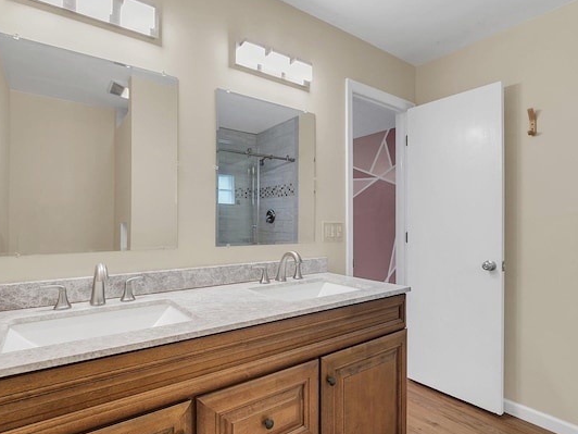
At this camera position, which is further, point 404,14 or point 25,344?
point 404,14

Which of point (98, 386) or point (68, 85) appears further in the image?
point (68, 85)

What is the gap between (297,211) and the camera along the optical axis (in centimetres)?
196

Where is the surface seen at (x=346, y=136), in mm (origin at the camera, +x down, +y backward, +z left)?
(-518, -2192, -365)

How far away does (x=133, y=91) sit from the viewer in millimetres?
1438

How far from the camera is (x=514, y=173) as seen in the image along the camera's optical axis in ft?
7.17

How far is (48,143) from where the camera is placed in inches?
49.4

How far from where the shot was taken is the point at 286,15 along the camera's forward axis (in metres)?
1.93

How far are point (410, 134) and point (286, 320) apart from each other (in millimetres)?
2021

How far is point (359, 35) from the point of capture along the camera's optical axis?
2.28m

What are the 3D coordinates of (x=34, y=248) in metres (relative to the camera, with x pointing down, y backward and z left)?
(0.12, -1.22, 0.93)

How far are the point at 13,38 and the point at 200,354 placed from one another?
129 centimetres

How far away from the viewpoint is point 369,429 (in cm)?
138

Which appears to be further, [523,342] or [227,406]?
[523,342]

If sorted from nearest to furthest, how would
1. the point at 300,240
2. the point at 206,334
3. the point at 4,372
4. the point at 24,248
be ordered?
1. the point at 4,372
2. the point at 206,334
3. the point at 24,248
4. the point at 300,240

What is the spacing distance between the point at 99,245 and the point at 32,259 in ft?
0.73

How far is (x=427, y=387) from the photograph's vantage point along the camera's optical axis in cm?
249

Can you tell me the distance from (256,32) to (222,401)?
174cm

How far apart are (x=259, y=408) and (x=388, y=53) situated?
2.47 meters

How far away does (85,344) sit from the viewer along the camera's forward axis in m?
0.81

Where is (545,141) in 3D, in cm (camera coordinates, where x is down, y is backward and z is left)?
(-45, -205, -153)

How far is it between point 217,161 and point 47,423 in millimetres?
1188

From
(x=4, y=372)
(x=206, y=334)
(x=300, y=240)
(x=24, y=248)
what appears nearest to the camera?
(x=4, y=372)
